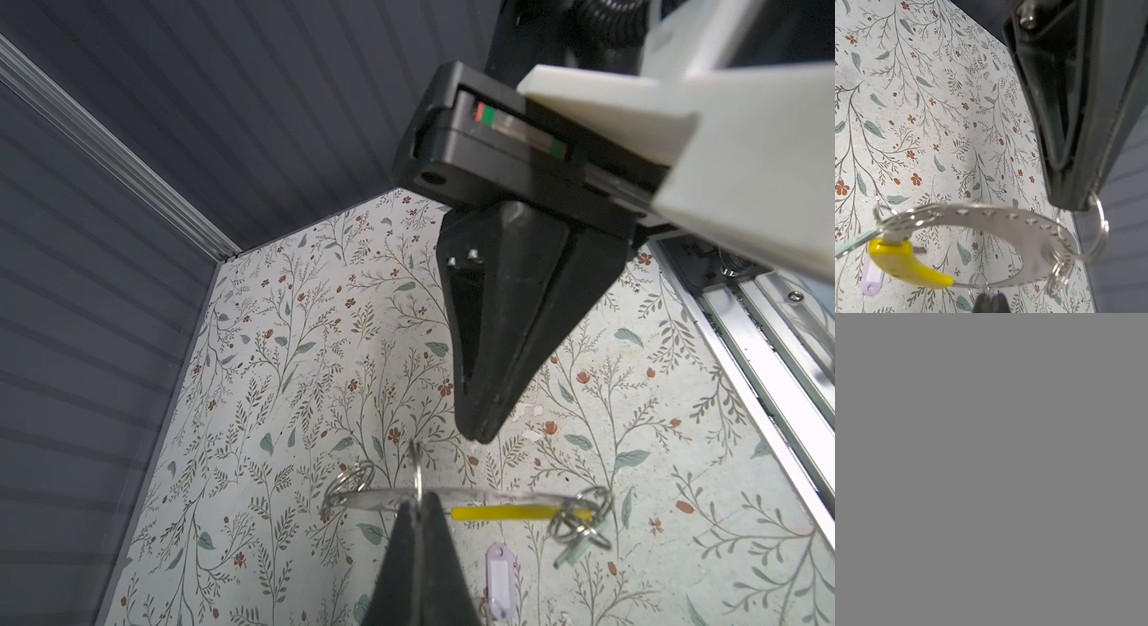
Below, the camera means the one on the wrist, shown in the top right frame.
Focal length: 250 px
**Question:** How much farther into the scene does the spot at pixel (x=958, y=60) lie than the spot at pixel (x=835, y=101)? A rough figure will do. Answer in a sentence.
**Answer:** The offset in depth of the spot at pixel (x=958, y=60) relative to the spot at pixel (x=835, y=101) is 227 mm.

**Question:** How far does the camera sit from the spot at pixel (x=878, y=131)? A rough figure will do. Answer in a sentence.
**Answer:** The z-distance from the camera to the spot at pixel (x=878, y=131) is 347 mm.

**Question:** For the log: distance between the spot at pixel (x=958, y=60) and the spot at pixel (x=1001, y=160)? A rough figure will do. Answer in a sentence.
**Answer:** A straight line from the spot at pixel (x=958, y=60) to the spot at pixel (x=1001, y=160) would be 219 mm long.

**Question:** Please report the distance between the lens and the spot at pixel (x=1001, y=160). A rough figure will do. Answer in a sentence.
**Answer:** From where the picture was taken, the spot at pixel (x=1001, y=160) is about 519 mm away.

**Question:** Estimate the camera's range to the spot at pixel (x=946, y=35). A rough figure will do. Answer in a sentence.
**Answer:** The camera is separated from the spot at pixel (x=946, y=35) by 552 mm.

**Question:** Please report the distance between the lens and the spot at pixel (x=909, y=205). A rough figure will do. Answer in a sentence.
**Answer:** Along the camera's viewing axis, the spot at pixel (x=909, y=205) is 335 mm out.

